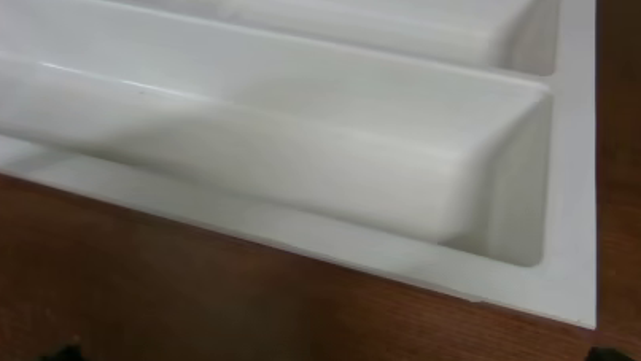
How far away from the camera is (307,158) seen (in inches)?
10.32

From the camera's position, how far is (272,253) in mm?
231

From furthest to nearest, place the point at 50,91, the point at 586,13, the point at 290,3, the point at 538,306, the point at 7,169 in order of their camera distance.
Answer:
1. the point at 290,3
2. the point at 50,91
3. the point at 586,13
4. the point at 7,169
5. the point at 538,306

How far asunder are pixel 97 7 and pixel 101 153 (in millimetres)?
76

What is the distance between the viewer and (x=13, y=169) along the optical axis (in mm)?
197

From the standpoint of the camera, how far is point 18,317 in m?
0.215

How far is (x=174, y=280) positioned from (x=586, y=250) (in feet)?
0.533

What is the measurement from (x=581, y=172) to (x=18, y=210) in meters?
0.249

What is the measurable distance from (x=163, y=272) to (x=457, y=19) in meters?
0.227

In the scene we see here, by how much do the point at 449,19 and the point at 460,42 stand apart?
0.055 ft

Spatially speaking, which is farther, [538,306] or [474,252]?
[474,252]

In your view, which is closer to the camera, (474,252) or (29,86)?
(474,252)

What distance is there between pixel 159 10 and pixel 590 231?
0.719 feet

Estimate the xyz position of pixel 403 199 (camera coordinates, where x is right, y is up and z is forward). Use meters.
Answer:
(0.040, -0.009, 0.246)

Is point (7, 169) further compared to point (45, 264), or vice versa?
point (45, 264)

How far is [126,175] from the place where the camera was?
19.3 cm

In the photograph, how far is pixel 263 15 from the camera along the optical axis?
13.06 inches

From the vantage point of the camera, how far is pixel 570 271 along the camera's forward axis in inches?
6.52

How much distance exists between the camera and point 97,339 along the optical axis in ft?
0.685

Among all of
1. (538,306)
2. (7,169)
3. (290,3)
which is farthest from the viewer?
(290,3)

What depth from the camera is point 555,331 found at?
207 mm

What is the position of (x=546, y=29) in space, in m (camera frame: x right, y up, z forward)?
(0.119, 0.079, 0.267)

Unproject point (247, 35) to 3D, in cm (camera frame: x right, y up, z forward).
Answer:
(-3.5, 7.0, 25.1)
